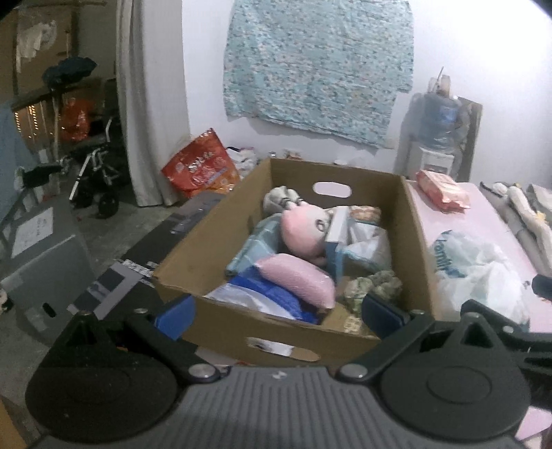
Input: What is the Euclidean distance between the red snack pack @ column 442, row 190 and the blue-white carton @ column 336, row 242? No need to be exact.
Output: 0.43 meters or so.
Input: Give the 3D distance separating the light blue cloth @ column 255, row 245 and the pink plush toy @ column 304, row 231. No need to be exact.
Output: I get 0.08 meters.
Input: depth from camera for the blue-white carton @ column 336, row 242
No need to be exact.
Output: 0.36 meters or so.
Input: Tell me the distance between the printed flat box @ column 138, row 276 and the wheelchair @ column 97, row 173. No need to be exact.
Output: Just about 1.38 meters.
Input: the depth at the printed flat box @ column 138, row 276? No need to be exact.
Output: Its depth is about 0.47 meters.
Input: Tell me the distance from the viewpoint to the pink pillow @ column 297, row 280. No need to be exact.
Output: 0.32 meters.
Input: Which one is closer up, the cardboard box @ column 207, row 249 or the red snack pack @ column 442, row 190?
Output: The cardboard box, by the look of it.
